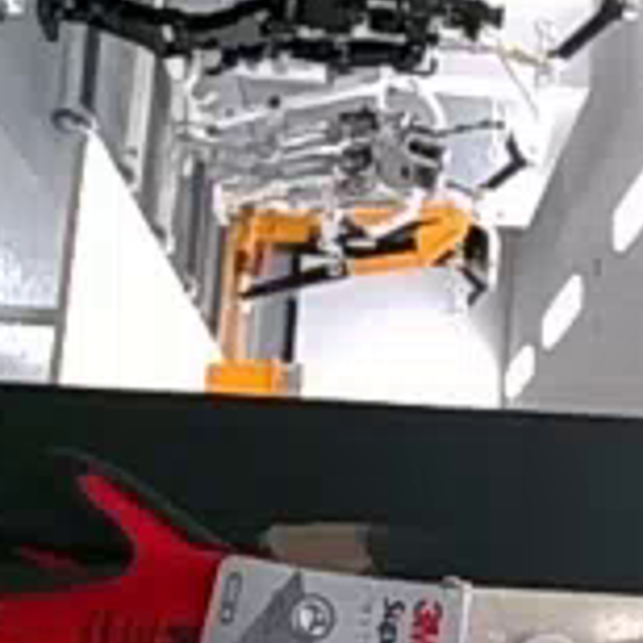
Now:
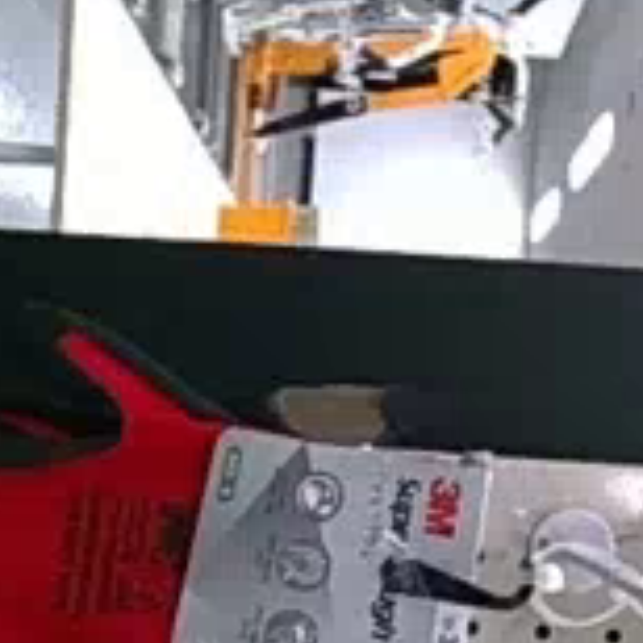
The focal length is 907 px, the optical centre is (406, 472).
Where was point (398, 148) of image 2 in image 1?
[377, 309]
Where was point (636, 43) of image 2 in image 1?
[600, 215]
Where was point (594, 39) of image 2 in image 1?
[560, 211]
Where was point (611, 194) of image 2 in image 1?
[583, 350]
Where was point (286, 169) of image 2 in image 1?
[270, 328]
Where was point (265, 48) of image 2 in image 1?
[252, 218]
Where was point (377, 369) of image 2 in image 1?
[366, 504]
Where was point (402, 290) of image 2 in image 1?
[386, 435]
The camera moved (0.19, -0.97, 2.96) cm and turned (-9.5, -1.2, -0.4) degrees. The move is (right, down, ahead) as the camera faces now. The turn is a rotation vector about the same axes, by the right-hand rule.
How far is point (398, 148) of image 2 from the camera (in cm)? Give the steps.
In image 1: (377, 309)
Lens distortion: small
With the camera's turn undone = (377, 309) rotated by (9.5, 1.2, 0.4) degrees = (397, 147)
Shift in x = 397 − 398 = -1 px, too small to triangulate
Depth by eye ≈ 377.8 cm
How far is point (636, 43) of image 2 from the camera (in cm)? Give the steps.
In image 1: (600, 215)
Lens distortion: small
With the camera's turn undone = (600, 215) rotated by (9.5, 1.2, 0.4) degrees = (636, 43)
Shift in x = 636 − 636 = 0 px, too small to triangulate
Depth by eye ≈ 329.1 cm
